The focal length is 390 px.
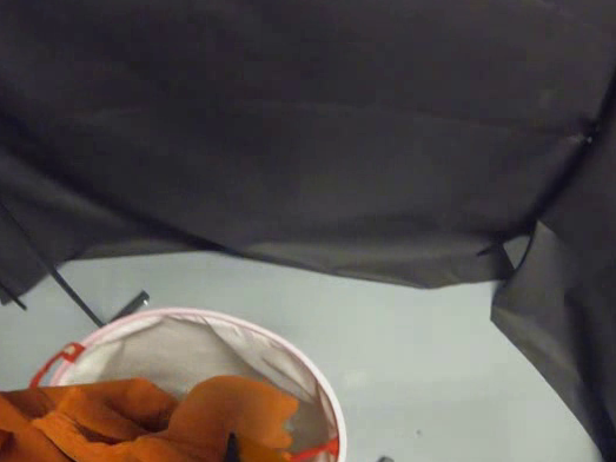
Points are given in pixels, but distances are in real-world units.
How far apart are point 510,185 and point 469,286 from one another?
50.7cm

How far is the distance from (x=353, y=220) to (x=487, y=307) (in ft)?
2.16

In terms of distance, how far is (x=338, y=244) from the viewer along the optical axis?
1.11m

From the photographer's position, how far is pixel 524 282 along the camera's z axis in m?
1.10

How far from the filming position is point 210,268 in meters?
1.16

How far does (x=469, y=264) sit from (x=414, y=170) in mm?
579

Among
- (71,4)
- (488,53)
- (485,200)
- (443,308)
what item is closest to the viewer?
(71,4)

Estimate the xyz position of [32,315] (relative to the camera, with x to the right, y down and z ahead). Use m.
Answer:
(-0.867, 0.296, 0.938)

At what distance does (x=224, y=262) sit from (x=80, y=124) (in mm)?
680

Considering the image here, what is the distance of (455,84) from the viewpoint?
0.66 m

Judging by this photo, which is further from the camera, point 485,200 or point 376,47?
point 485,200

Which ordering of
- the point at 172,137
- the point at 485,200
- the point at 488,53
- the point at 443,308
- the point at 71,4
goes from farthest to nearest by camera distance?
the point at 443,308, the point at 485,200, the point at 172,137, the point at 488,53, the point at 71,4

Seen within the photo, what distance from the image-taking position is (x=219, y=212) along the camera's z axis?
944mm

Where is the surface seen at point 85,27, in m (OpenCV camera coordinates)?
(-0.345, -0.419, 0.482)

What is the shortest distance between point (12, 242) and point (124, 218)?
350mm

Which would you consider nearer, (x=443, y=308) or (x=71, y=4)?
(x=71, y=4)

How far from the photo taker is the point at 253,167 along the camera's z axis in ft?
2.71

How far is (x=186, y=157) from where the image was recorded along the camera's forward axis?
774mm

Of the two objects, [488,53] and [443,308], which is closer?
[488,53]

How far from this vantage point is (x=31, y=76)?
0.52 metres

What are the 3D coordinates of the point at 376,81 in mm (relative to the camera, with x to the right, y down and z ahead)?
(143, -315, 657)

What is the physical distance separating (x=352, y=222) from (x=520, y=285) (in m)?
0.65

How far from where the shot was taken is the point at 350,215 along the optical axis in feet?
3.28
